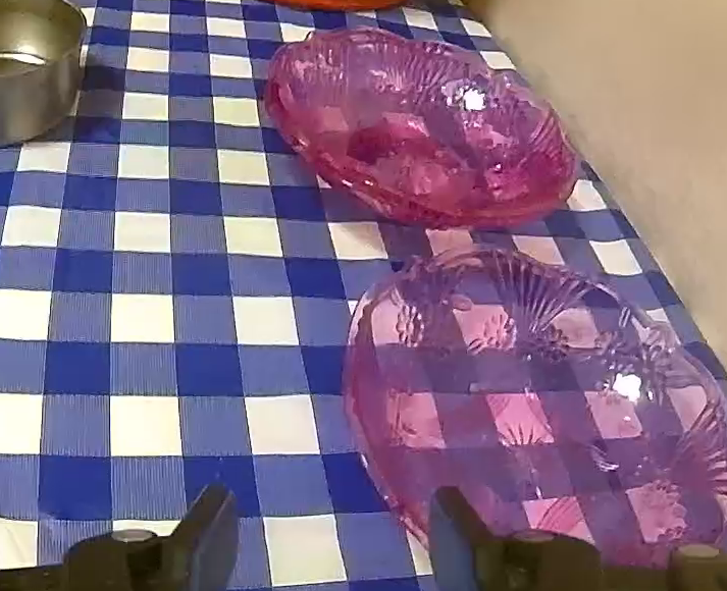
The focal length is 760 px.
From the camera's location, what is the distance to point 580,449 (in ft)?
1.098

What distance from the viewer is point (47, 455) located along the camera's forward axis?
26.3 centimetres

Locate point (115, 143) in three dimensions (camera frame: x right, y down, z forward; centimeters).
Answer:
(-13.7, -8.5, 40.0)

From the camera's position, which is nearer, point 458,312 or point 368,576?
point 368,576

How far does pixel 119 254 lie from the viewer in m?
0.344

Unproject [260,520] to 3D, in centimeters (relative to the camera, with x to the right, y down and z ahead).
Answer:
(-3.8, 8.3, 27.1)

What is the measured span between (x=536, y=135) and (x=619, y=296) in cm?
10.9

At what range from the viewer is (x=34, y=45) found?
16.86 inches

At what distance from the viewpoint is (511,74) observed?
1.895ft

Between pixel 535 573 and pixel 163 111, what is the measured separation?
0.396 metres

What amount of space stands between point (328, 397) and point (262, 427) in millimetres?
33

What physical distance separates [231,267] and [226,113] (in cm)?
13.2

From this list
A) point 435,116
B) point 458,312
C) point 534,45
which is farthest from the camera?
point 534,45

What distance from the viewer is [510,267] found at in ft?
1.280

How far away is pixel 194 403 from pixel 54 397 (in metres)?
0.057

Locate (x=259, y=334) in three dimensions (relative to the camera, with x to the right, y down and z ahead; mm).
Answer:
(-46, 17, 333)

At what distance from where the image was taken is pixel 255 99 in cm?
46.4

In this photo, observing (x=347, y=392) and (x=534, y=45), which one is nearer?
(x=347, y=392)

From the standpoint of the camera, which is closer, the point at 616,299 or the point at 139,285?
the point at 139,285

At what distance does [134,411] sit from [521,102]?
0.303m

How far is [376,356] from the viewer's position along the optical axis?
0.330 meters

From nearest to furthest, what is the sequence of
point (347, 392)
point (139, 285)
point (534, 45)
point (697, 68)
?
point (347, 392)
point (139, 285)
point (697, 68)
point (534, 45)

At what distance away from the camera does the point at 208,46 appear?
497 mm
